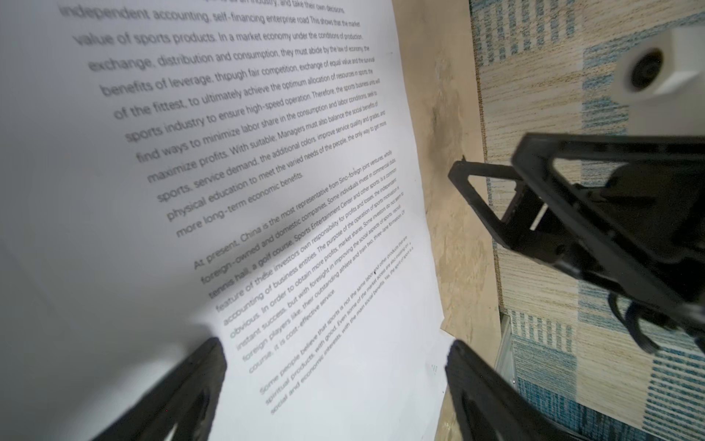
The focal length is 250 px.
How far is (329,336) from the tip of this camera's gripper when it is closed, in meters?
0.044

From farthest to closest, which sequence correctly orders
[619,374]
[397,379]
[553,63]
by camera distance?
1. [619,374]
2. [553,63]
3. [397,379]

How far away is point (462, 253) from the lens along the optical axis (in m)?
0.281

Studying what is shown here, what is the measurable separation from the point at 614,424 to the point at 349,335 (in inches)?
26.22

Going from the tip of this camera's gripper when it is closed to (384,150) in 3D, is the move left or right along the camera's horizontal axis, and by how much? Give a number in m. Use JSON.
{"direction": "right", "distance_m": 0.029}

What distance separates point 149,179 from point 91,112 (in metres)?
0.021

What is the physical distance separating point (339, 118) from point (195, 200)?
84 millimetres

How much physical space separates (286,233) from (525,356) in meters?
0.632

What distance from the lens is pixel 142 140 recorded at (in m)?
0.076

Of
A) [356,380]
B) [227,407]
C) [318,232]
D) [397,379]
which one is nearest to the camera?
[227,407]

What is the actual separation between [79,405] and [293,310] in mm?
71

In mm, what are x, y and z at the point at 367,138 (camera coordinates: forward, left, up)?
(154, -16, 45)

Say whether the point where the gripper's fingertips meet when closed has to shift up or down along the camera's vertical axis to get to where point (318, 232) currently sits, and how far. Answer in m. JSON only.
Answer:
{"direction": "up", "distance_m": 0.042}

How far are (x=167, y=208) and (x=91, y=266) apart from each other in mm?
24

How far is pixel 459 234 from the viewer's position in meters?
0.272

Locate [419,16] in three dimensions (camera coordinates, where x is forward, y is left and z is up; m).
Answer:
(0.198, -0.062, 0.150)

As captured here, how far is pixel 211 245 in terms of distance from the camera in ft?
0.298

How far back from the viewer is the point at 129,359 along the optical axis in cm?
7.5

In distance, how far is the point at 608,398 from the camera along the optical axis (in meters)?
0.445

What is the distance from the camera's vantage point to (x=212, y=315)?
0.092m

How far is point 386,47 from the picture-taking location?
0.167 meters

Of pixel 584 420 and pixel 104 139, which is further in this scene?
pixel 584 420

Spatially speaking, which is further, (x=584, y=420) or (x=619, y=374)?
(x=584, y=420)

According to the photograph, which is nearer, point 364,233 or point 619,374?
point 364,233

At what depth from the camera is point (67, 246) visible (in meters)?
0.066

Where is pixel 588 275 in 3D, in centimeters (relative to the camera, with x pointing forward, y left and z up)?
(15.7, -15.7, -3.6)

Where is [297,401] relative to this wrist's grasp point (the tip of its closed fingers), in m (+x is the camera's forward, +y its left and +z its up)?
(0.028, 0.021, -0.036)
